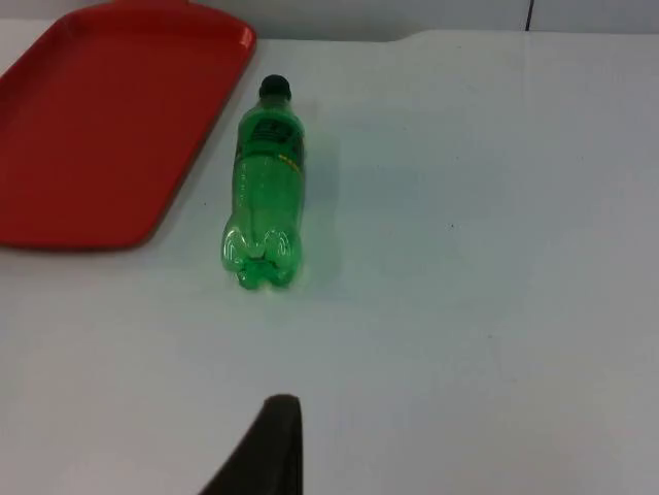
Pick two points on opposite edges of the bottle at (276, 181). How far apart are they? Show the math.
True size ≈ 5.7 cm
Endpoints: (232, 180), (302, 183)
Size in the image = sqrt((302 - 232)^2 + (183 - 180)^2) = 70 px
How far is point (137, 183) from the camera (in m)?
0.585
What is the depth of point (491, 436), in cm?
40.7
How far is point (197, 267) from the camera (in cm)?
51.7
